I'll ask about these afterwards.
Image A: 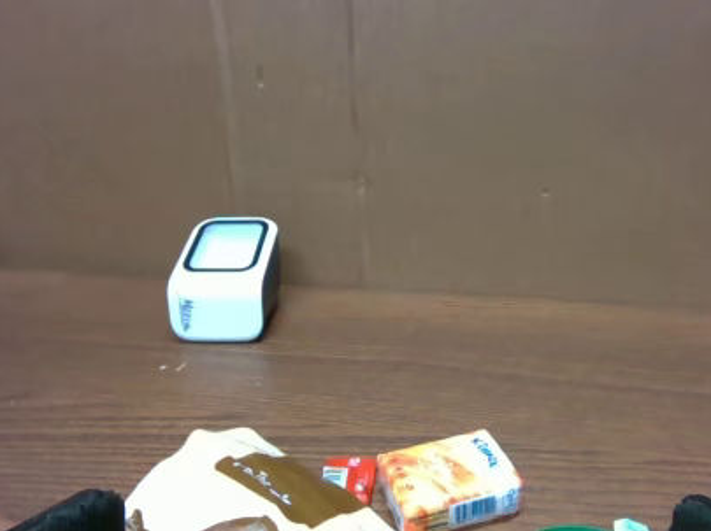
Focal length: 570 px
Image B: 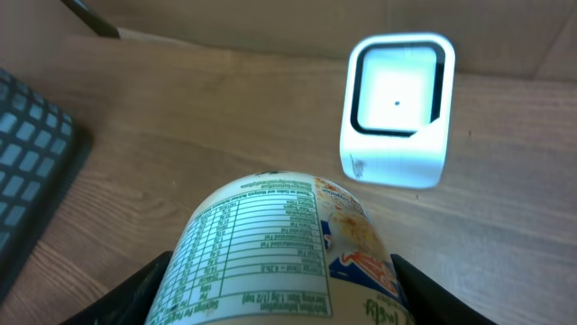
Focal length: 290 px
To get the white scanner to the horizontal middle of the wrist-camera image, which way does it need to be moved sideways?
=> Left.
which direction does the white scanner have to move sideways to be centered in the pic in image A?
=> Right.
